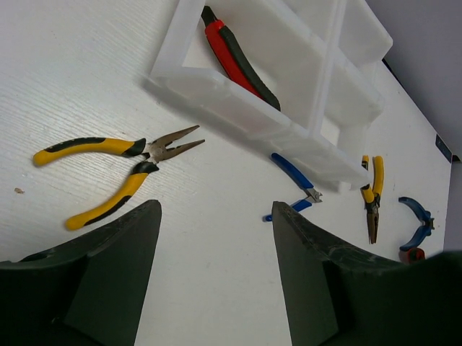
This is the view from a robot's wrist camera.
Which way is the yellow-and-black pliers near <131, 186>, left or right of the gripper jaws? left
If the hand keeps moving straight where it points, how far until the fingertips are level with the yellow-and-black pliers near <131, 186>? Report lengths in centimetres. 8.3 centimetres
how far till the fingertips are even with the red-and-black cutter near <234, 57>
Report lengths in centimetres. 22.8 centimetres
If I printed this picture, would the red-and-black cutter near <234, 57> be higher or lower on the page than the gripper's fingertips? higher
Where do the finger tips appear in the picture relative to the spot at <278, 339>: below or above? above
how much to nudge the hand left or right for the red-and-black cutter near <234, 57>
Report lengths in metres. right: 0.014 metres
